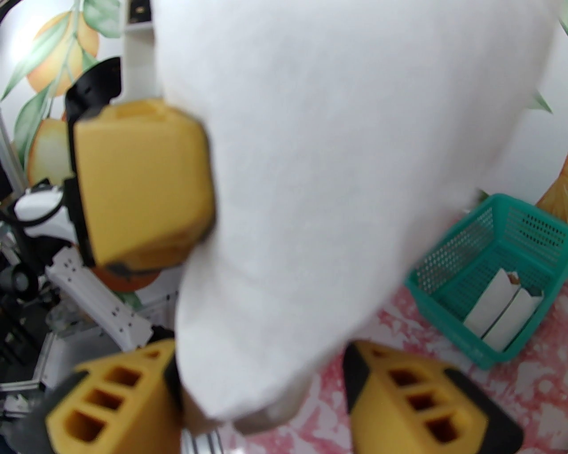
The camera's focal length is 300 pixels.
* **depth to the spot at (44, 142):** 52.2 cm
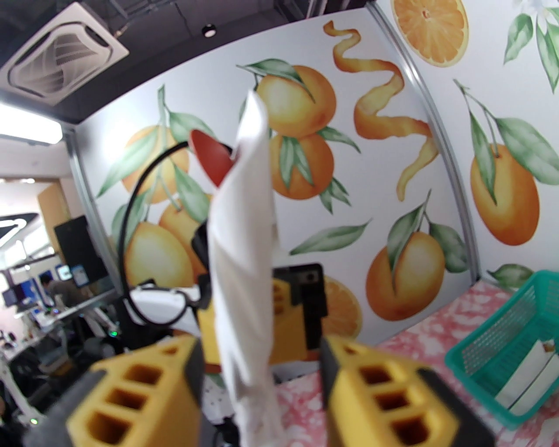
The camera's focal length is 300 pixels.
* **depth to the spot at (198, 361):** 8.9 cm
